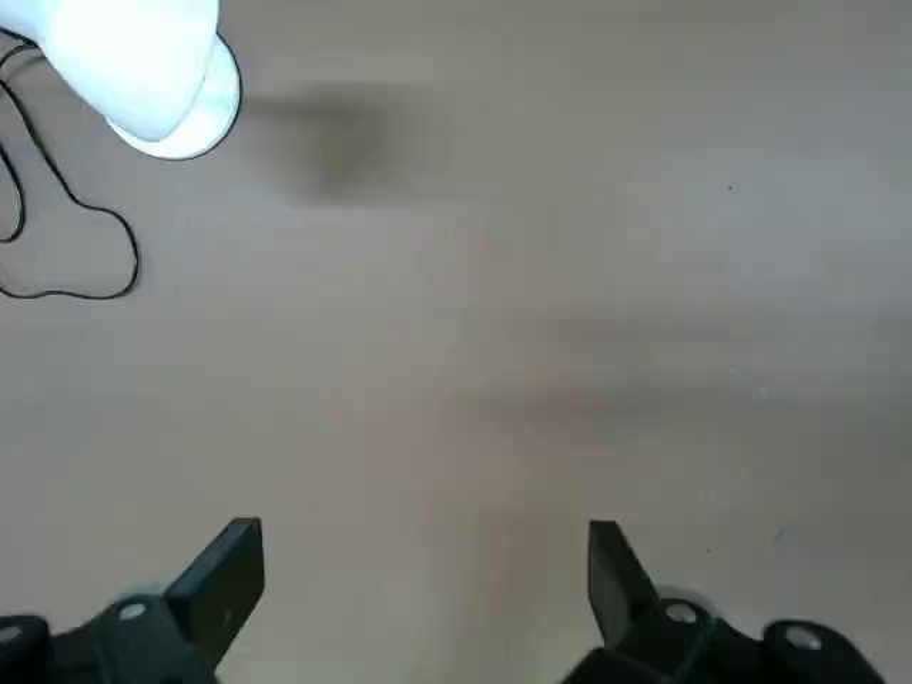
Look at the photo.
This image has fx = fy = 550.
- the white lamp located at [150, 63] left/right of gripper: left
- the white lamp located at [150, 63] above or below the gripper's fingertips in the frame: above
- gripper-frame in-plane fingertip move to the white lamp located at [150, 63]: left: 153 millimetres, up: 181 millimetres
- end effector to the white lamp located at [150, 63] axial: 147 millimetres
